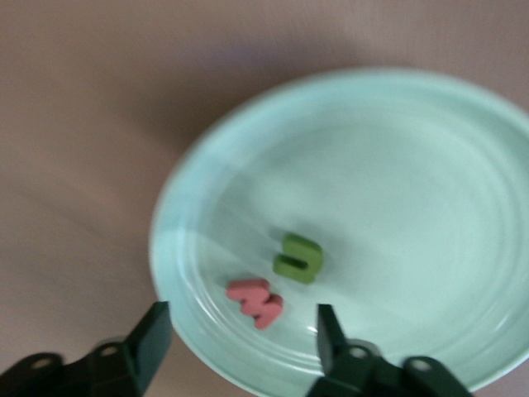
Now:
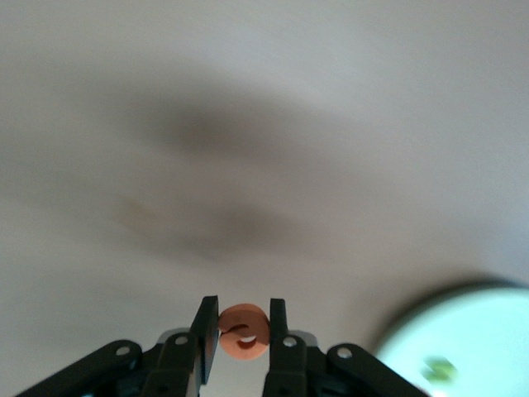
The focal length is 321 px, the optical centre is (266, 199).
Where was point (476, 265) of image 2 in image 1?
[404, 49]
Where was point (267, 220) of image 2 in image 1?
out of view
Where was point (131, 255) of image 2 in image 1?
out of view
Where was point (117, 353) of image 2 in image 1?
on the gripper
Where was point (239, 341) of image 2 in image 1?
moved
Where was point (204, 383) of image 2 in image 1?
on the gripper
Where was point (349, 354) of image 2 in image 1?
on the gripper
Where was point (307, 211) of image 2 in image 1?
out of view
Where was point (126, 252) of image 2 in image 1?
out of view
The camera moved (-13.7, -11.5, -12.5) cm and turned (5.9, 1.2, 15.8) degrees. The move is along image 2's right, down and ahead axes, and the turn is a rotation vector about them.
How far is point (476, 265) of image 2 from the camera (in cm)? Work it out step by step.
In image 1: (404, 49)
Lens distortion: small
Corrected for the turn = (404, 49) rotated by (-5.9, -1.2, -15.8) degrees = (351, 59)
Parallax in y = 59 − 265 = -206 px
Pixels from centre = 59 − 199 = -140 px
Depth = (focal length × move down − pixels from centre × move ahead) / parallax = (321 × (-11.5) − (-140) × (-12.5)) / (-206) = (-3691.5 − 1750) / (-206) = -5441.5 / (-206) = 26.4 cm
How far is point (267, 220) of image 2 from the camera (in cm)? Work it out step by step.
In image 1: out of view, so can't triangulate
Depth by eye ≈ 24.6 cm
